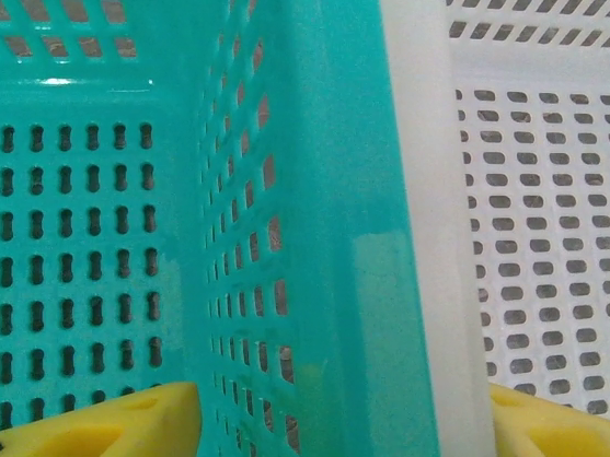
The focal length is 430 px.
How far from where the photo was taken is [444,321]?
5.9 centimetres

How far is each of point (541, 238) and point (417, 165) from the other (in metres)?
0.140

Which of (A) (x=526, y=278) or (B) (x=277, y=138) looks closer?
(B) (x=277, y=138)

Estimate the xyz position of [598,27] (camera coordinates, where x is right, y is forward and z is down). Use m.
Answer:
(0.128, 0.186, -0.088)

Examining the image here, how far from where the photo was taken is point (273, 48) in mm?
73

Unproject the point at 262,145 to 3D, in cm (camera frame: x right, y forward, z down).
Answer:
(-0.8, 8.3, -1.6)

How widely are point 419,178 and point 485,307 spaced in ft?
0.401

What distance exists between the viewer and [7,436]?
0.068 meters

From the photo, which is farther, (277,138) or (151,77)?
(151,77)

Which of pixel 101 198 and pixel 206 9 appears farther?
pixel 101 198

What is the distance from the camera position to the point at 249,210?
0.313ft

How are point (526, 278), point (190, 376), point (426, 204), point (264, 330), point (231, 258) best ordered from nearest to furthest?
1. point (426, 204)
2. point (264, 330)
3. point (231, 258)
4. point (190, 376)
5. point (526, 278)

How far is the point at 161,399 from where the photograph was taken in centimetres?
8.0

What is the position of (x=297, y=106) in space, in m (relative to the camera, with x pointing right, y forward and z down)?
(-0.001, 0.062, -0.017)

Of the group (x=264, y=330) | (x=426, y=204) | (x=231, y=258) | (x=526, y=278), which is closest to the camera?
(x=426, y=204)

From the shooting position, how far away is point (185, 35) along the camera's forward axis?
147 millimetres

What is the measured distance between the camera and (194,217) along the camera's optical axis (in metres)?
0.159

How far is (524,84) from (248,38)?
0.146m

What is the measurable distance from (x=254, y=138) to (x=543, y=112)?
0.155 meters

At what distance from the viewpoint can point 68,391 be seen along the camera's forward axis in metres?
0.141

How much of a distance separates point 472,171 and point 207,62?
11.0cm

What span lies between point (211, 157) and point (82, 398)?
9.0 cm

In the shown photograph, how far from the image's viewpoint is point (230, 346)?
0.403ft
